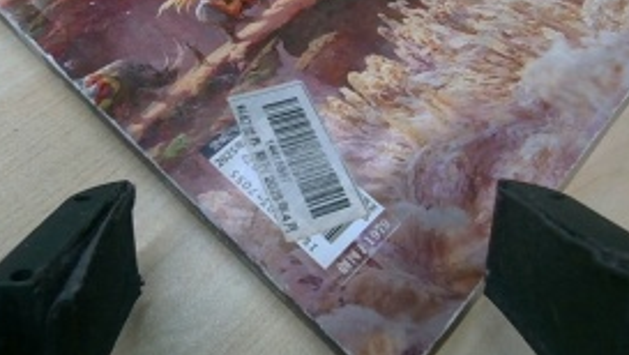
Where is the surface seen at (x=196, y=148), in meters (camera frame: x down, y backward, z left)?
(-0.007, -0.113, 0.027)

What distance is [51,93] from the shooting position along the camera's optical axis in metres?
0.123

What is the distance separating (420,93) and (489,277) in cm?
4.9

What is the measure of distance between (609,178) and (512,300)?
2.56 inches

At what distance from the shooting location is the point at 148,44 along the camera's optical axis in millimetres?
125

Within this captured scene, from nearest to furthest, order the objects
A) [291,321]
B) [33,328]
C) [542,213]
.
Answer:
[33,328], [542,213], [291,321]

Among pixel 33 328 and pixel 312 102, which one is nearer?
pixel 33 328

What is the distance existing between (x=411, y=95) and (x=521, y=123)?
0.028 meters

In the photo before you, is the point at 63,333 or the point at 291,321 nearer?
the point at 63,333

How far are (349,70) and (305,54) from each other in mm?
12

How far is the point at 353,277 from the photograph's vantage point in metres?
0.103

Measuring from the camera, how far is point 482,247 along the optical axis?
110mm

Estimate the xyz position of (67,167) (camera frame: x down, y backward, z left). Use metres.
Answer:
(-0.002, -0.113, 0.059)

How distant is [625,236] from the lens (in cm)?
7.2

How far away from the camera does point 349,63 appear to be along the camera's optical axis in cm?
13.1

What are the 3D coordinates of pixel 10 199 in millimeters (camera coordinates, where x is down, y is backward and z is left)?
(5, -108, 69)

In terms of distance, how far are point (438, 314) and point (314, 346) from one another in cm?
2.6

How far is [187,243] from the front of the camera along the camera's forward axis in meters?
0.108

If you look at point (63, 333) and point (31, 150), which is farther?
point (31, 150)

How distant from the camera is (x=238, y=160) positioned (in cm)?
11.3

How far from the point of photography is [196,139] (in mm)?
114

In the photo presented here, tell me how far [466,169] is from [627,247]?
53mm

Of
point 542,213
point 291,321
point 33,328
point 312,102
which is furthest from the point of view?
point 312,102
